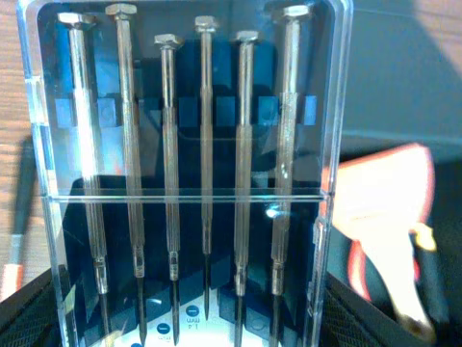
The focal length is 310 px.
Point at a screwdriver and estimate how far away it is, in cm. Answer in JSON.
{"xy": [246, 38], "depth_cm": 7.6}
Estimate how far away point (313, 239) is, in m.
0.083
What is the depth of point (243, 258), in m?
0.088
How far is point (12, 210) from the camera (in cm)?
27.3
